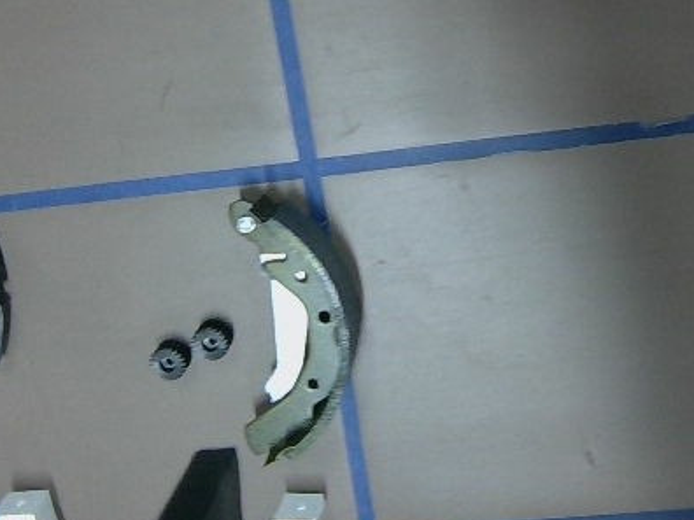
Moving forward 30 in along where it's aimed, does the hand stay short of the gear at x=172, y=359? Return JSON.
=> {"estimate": false}
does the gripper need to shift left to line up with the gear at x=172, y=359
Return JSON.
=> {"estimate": true}
